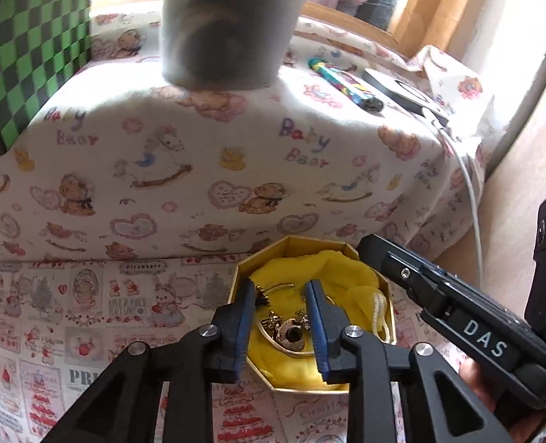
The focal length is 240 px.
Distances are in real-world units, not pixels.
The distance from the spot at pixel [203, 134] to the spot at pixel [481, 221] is 12.0 inches.
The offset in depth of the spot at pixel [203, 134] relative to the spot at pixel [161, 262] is -3.1 inches.
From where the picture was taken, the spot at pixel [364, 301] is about 6.0 inches away.
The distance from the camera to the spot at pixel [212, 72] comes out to 4.0 inches.
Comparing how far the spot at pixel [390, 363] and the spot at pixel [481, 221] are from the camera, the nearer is the spot at pixel [390, 363].
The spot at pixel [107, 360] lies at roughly 4.9 inches from the camera.
